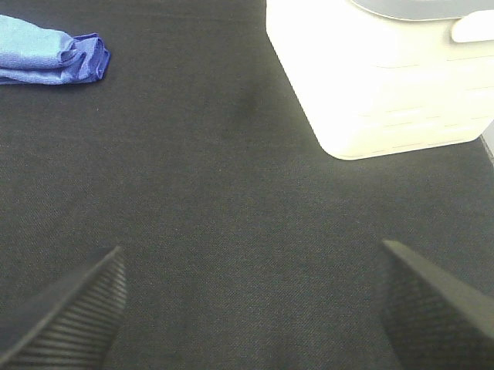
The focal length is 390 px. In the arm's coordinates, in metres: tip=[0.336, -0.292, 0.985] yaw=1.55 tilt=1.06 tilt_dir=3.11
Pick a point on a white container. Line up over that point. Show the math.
White container: at (386, 73)
Going straight down, the gripper lands: below the image
Gap right in the image ≈ 0.124 m
Gap up in the image ≈ 0.224 m
Image right, in the arm's axes = (cos(yaw), sin(yaw)) = (cos(1.55), sin(1.55)) = (0.021, 1.000)
Image up, in the arm's axes = (-sin(yaw), cos(yaw)) = (-1.000, 0.021)
Move = gap right · image right + gap up · image up = 0.124 · (0.021, 1.000) + 0.224 · (-1.000, 0.021) = (-0.221, 0.129) m
New position = tip + move = (0.336, -0.292) + (-0.221, 0.129) = (0.115, -0.163) m
Length of the move = √((-0.221)² + 0.129²) = 0.256 m
Lined up before moving (within 0.02 m)? 0.256 ≥ 0.02, so no
